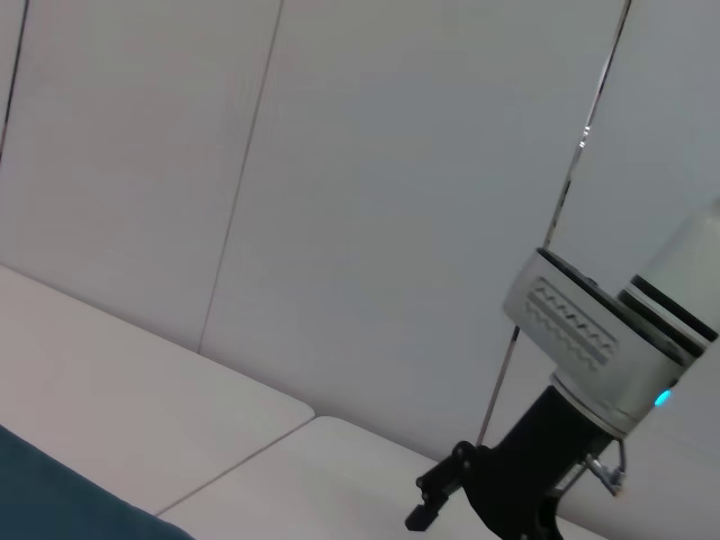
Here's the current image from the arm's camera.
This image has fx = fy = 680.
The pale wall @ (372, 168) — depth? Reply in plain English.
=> In camera coordinates, the pale wall @ (372, 168) has a depth of 81.4 cm.
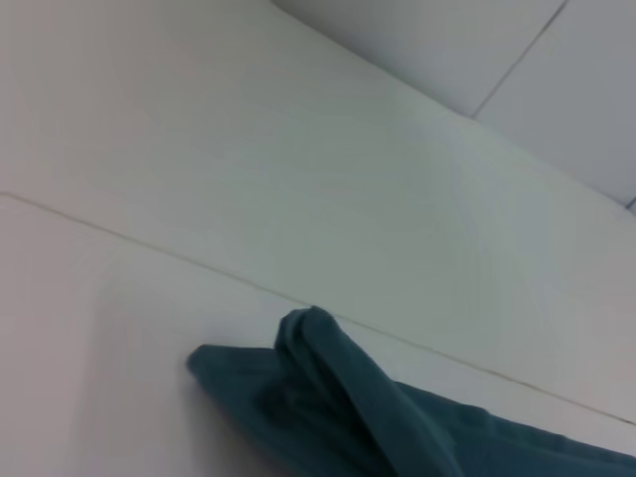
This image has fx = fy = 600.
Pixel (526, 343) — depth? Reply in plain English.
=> In camera coordinates, pixel (526, 343) has a depth of 48.6 cm.
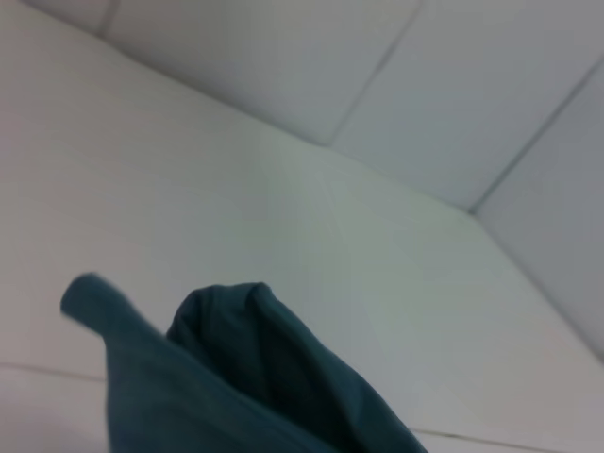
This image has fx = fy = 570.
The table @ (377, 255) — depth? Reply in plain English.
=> In camera coordinates, the table @ (377, 255) has a depth of 73.1 cm.
